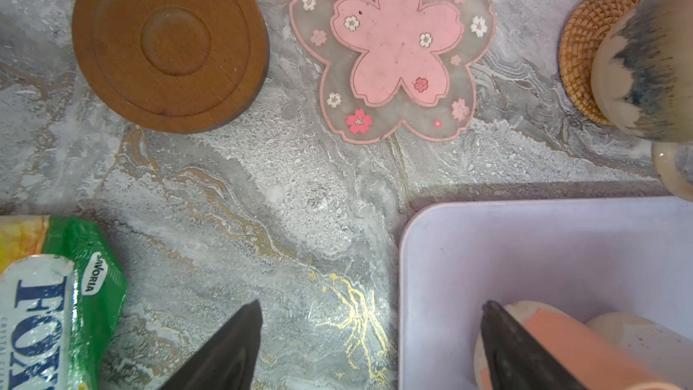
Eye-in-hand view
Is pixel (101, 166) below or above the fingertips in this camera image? Above.
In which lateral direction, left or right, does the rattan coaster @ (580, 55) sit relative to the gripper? Right.
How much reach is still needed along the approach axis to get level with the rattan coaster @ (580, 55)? 179 mm.
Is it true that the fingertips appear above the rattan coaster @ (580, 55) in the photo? No.
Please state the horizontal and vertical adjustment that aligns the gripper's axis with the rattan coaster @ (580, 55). 175 mm right, then 57 mm up.
